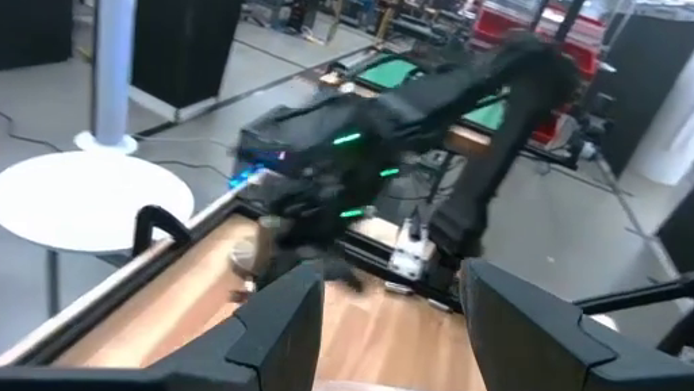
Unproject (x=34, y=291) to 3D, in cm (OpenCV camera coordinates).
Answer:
(-111.0, 34.2, 156.5)

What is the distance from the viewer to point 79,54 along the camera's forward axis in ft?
11.59

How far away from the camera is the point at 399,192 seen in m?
2.88

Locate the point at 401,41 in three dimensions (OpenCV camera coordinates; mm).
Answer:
(388, -1098, 3128)

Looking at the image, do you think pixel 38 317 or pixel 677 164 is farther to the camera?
pixel 677 164

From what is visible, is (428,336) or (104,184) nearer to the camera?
(428,336)

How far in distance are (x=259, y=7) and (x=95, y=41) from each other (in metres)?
3.94

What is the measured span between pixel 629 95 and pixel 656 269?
1.98m

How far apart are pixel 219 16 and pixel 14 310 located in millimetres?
2267

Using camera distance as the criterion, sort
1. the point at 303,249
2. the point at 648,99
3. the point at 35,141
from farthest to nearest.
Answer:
the point at 648,99
the point at 35,141
the point at 303,249

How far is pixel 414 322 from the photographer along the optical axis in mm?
658

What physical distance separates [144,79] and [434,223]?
3008mm

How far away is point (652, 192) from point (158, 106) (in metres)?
4.92

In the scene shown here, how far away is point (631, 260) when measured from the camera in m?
3.23

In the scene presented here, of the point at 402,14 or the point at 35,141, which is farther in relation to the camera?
the point at 402,14

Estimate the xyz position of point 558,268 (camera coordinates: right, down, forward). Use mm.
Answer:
(1390, 481, 2826)

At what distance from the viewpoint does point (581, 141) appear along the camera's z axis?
1498mm

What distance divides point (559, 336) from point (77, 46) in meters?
4.36

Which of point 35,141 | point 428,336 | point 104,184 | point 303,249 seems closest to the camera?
point 303,249

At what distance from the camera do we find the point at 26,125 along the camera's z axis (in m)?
2.49

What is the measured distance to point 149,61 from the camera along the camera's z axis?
303.7 centimetres

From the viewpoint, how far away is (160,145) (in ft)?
9.11

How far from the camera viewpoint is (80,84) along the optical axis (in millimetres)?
3123
